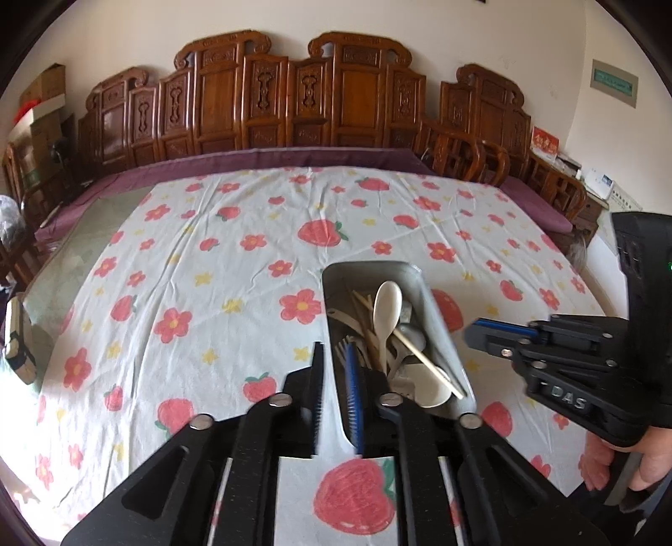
Compute the depth difference, the spot at (539, 285) minus the spot at (505, 326). (in cm) Roughly is fine. Return JSON. Answer: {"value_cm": 24}
In three-dimensional space, how far apart are the spot at (235, 353) and the spot at (505, 326), in cm? Roughly is fine. Return JSON. Answer: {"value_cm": 26}
How far into the scene is the spot at (235, 353), counting from the camera, in cm? Roughly is fine. Return JSON. Answer: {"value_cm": 27}
Please give distance of the spot at (290, 87) from the spot at (213, 146). (in cm) Roughly is fine. Return JSON. Answer: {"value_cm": 48}
Judge whether the spot at (213, 146) lies more than 80 centimeters away from the camera. Return JSON. Answer: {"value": true}
Is the spot at (125, 386) nearer than 8.7 centimeters to the camera or not? Return JSON. Answer: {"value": false}
